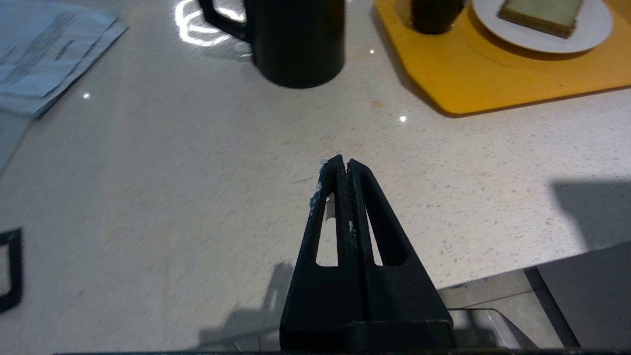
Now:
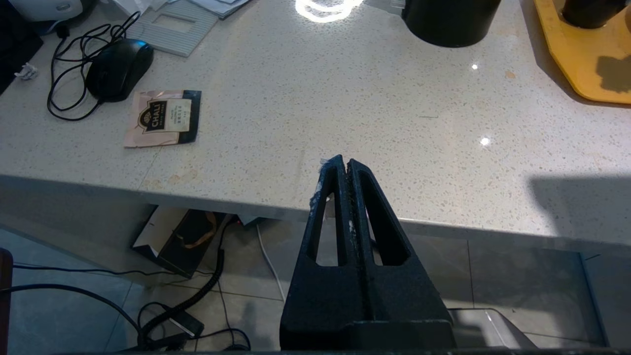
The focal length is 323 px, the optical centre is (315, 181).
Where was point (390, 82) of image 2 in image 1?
[254, 148]
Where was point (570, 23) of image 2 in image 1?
[421, 32]
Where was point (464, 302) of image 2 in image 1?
hidden
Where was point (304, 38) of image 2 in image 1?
[146, 118]
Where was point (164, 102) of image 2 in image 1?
out of view
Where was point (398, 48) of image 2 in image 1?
[255, 103]
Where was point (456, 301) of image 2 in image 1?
hidden
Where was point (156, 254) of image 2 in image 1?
out of view
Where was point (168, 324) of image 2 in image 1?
out of view
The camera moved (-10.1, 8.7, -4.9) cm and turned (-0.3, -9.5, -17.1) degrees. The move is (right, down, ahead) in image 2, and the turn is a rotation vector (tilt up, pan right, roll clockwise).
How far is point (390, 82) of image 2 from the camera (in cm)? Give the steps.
Match in image 1: (254, 148)
Lens distortion: small
Corrected for the turn = (254, 148) rotated by (0.3, 9.5, 17.1) degrees = (320, 138)
Shift in x = 320 - 390 = -70 px
Pixels from centre = 320 - 315 = 5 px
Depth = (focal length * move right - pixels from centre * move ahead) / shift = (323 * (-10.1) - 5 * (-4.9)) / (-70) = (-3262.3 - (-24.5)) / (-70) = -3237.8 / (-70) = 46.3 cm
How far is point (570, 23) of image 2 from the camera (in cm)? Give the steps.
Match in image 1: (421, 32)
Lens distortion: small
Corrected for the turn = (421, 32) rotated by (0.3, 9.5, 17.1) degrees = (528, 67)
Shift in y = 67 - 23 = 44 px
Pixels from centre = 67 - 181 = -114 px
Depth = (focal length * move down - pixels from centre * move ahead) / shift = (323 * 8.7 - (-114) * (-4.9)) / 44 = (2810.1 - 558.6) / 44 = 2251.5 / 44 = 51.2 cm
